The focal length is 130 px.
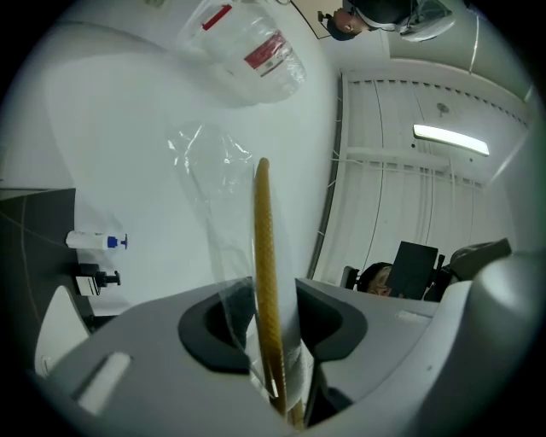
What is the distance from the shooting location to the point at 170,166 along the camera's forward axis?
1.063 ft

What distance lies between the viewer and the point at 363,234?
1427mm

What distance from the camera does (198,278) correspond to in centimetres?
46.6

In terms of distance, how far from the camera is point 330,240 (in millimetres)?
1558

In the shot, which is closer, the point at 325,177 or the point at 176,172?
the point at 176,172

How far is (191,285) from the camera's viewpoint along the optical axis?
0.444 meters

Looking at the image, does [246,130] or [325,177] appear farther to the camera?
[325,177]

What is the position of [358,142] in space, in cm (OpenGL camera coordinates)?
(123.0, 106.0, -149.0)

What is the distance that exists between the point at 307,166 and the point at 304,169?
0.213 feet

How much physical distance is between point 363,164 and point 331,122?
725 millimetres

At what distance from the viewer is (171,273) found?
378mm

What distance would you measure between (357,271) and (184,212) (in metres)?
0.613

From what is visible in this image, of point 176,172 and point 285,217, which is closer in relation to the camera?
point 176,172

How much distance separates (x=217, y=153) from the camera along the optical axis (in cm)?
44.4

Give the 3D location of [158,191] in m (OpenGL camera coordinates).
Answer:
(-0.351, 0.077, -0.313)

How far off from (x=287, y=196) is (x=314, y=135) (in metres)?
0.724

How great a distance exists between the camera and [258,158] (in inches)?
24.04

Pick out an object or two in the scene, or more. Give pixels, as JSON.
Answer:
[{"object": "plastic bag", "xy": [208, 171]}]
